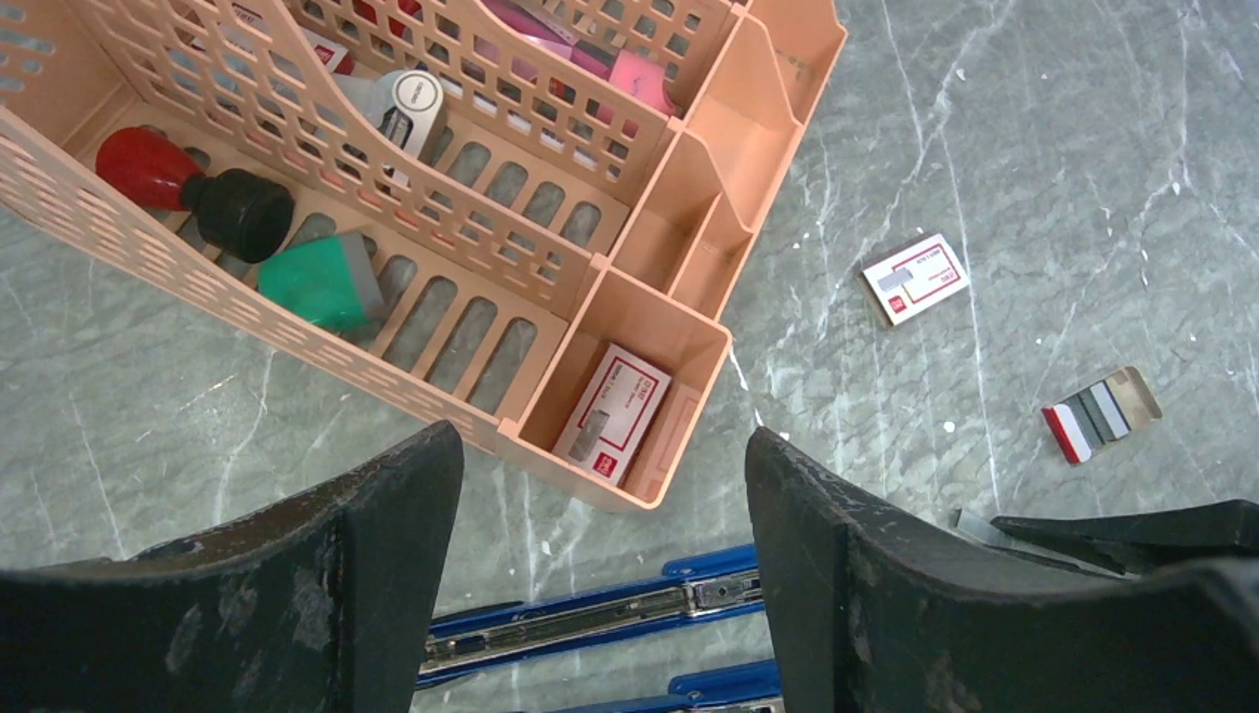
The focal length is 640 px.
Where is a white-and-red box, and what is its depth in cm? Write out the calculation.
Pixel: (600, 437)
Opposite edges: (581, 398), (644, 431)
Apparent span = sqrt((644 - 581)^2 + (431 - 398)^2) = 71 px
Real span ≈ 3.7 cm
Depth = focal length * real span / apparent span = 640 * 3.7 / 71 = 33.4 cm
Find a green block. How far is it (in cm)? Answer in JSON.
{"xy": [316, 278], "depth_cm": 30.4}
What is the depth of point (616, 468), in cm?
32.2
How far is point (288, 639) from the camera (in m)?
0.073
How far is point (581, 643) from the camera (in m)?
0.291
